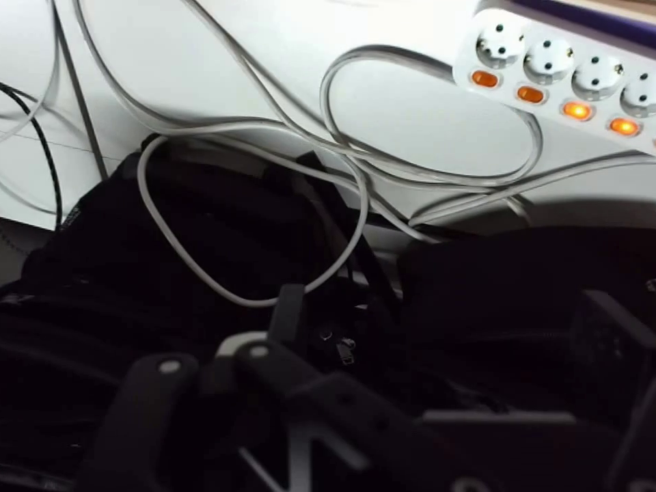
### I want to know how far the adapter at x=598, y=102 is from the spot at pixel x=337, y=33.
Approx. 247 mm

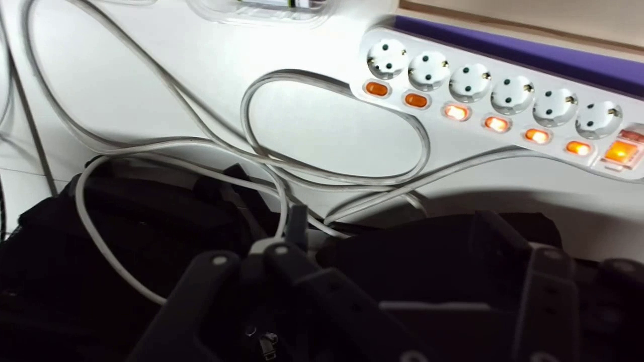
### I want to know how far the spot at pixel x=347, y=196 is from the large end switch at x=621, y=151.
Approx. 294 mm

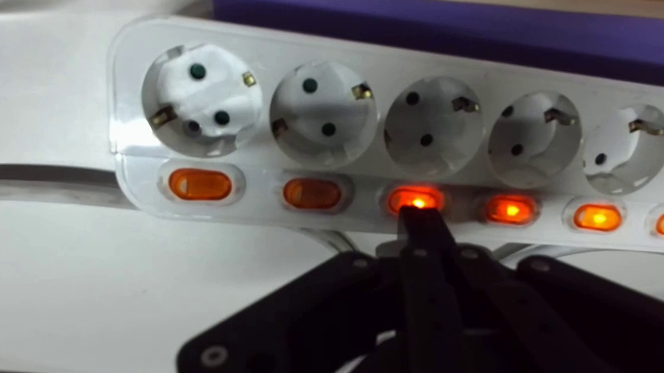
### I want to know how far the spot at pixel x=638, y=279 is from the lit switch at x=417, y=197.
Approx. 172 mm

